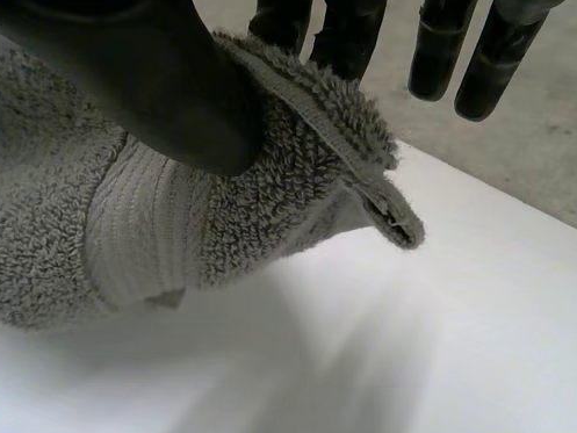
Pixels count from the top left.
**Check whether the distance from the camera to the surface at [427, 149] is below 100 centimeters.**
Yep.

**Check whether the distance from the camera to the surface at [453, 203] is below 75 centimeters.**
Yep.

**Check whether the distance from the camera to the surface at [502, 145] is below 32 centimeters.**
Nope.

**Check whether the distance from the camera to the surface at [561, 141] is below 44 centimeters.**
Nope.

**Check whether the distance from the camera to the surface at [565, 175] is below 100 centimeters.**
Yep.

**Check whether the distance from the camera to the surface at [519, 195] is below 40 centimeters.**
Nope.

